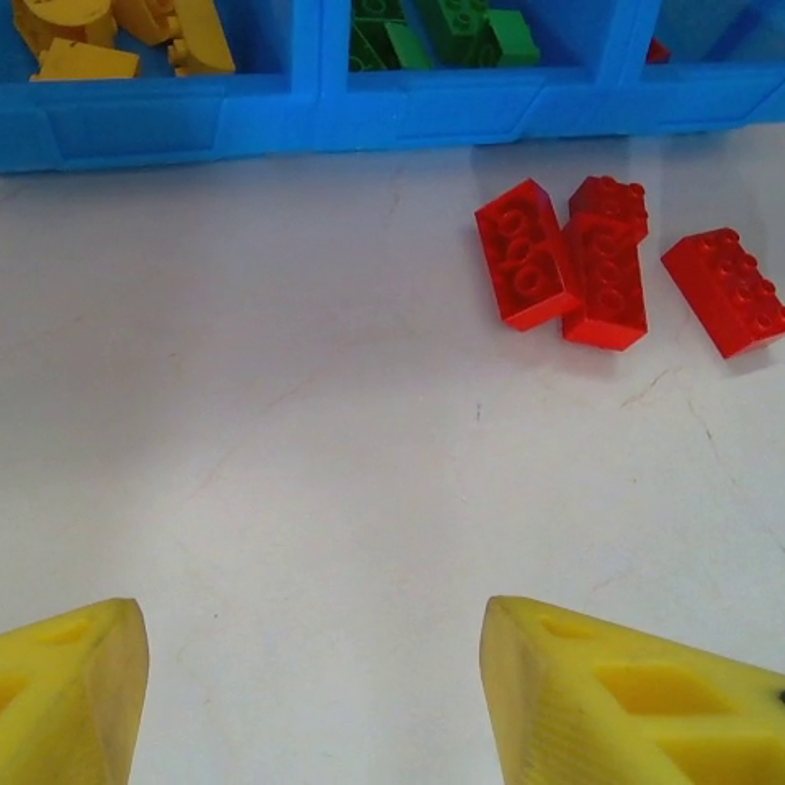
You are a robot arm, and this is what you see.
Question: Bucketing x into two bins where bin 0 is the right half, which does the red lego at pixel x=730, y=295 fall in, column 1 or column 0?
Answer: column 0

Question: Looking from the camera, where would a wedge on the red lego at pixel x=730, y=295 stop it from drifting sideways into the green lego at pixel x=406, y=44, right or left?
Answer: left

